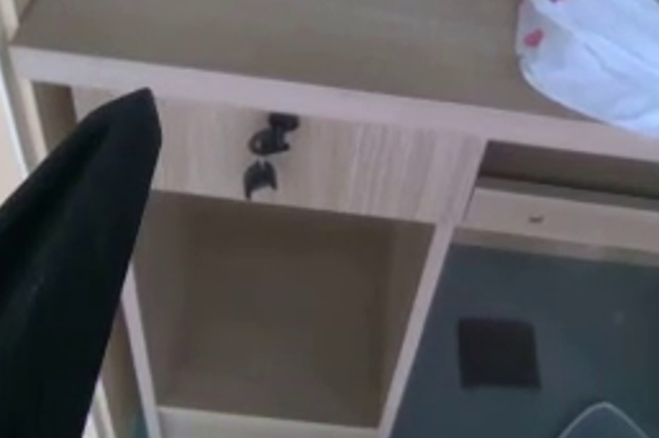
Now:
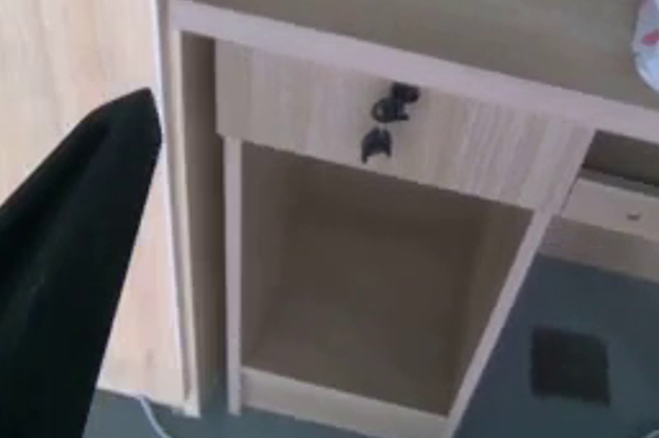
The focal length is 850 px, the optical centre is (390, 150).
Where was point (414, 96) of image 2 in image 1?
[293, 124]
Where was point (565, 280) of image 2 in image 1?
[483, 267]
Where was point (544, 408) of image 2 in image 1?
[475, 400]
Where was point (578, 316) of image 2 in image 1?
[501, 303]
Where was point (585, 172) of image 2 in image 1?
[482, 181]
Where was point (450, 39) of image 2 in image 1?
[323, 61]
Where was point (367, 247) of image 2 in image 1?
[279, 262]
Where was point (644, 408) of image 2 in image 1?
[575, 387]
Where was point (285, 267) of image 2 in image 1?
[194, 294]
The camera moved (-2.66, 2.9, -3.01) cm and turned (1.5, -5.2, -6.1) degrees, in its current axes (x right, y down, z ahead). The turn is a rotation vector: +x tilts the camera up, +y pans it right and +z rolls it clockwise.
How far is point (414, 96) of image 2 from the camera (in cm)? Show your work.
In image 1: (293, 124)
Lens distortion: small
With the camera's turn undone = (293, 124) rotated by (-1.5, 5.2, 6.1) degrees = (373, 140)
Disparity in y = 140 - 96 = 44 px
Pixels from centre = 140 - 150 = -10 px
Depth = (focal length * move down - pixels from centre * move ahead) / disparity = (850 * 2.9 - (-10) * (-3.01)) / 44 = (2465 - 30.1) / 44 = 2434.9 / 44 = 55.3 cm
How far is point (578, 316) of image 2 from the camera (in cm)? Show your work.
In image 1: (501, 303)
Lens distortion: small
With the camera's turn undone = (501, 303) rotated by (-1.5, 5.2, 6.1) degrees = (563, 344)
Disparity in y = 344 - 316 = 28 px
Pixels from centre = 344 - 150 = 194 px
Depth = (focal length * move down - pixels from centre * move ahead) / disparity = (850 * 2.9 - 194 * (-3.01)) / 28 = (2465 - (-583.94)) / 28 = 3048.94 / 28 = 108.9 cm
